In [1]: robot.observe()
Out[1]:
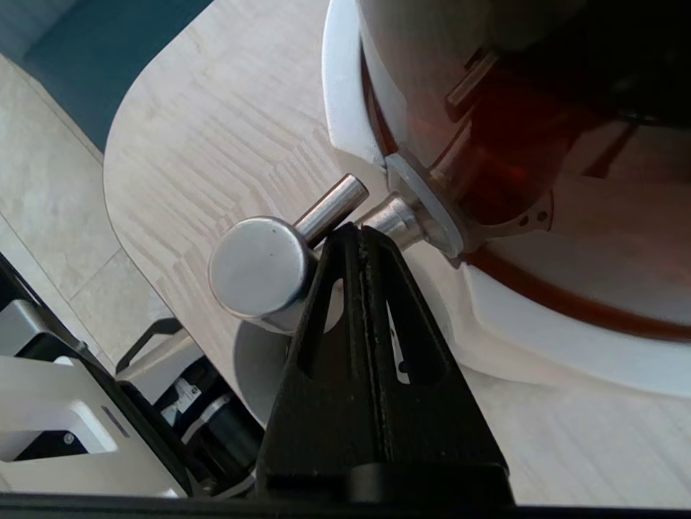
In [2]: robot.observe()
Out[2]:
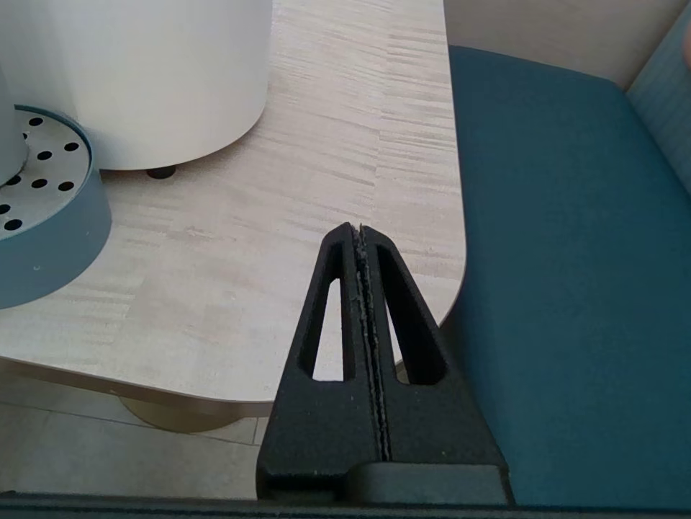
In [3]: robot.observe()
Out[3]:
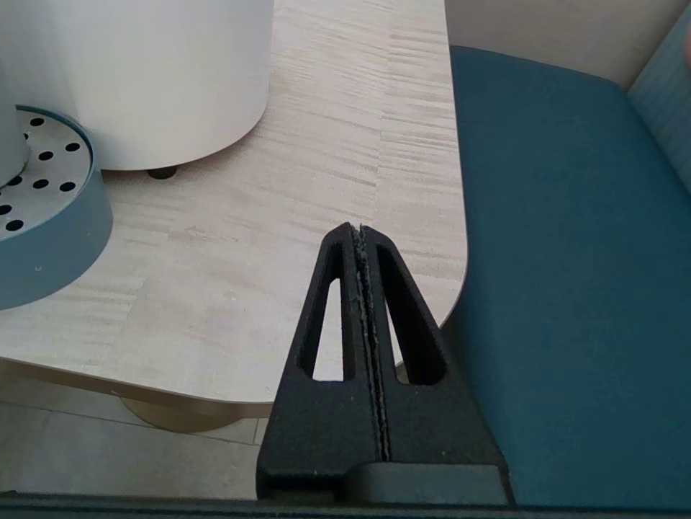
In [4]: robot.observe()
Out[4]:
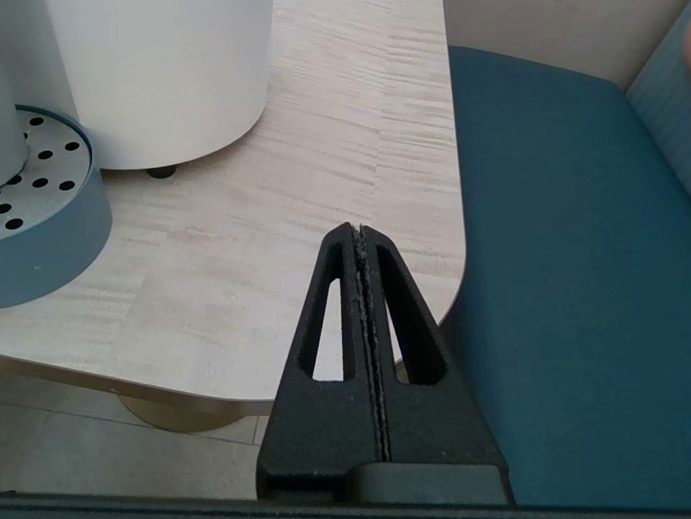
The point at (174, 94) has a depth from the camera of 27 centimetres.
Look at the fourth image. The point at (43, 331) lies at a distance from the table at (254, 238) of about 12 centimetres.
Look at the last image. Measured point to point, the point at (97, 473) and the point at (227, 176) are 78 centimetres apart.
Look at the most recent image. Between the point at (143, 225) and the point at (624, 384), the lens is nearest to the point at (143, 225).
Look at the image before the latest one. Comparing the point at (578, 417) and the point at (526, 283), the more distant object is the point at (526, 283).
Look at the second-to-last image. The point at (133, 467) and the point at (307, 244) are 77 centimetres apart.
